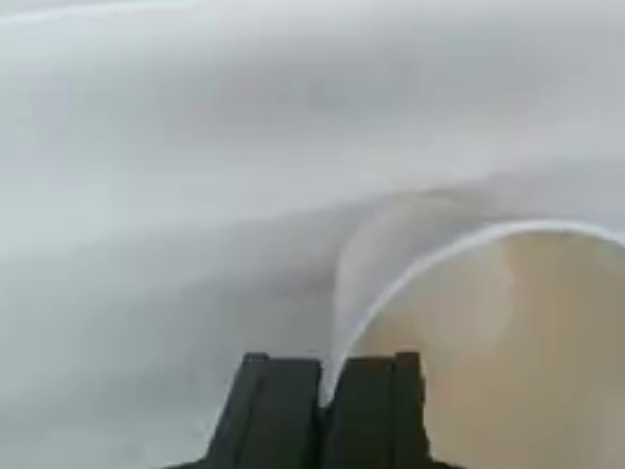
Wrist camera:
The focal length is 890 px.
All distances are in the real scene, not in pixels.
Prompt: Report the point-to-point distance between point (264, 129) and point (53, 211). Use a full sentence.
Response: Between point (264, 129) and point (53, 211), the distance is 64mm.

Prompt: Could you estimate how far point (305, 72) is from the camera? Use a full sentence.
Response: From the lens, point (305, 72) is about 246mm away.

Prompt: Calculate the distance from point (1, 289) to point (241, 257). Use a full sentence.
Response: The Euclidean distance from point (1, 289) to point (241, 257) measures 69mm.

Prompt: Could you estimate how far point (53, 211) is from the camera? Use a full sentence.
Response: The estimated depth of point (53, 211) from the camera is 257mm.

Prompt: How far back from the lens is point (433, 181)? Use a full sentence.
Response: Point (433, 181) appears at a camera distance of 256mm.

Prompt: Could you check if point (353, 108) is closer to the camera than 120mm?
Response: no

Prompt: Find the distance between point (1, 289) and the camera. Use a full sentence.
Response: In this image, the depth of point (1, 289) is roughly 264mm.

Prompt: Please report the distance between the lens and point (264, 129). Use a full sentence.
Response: The depth of point (264, 129) is 251mm.

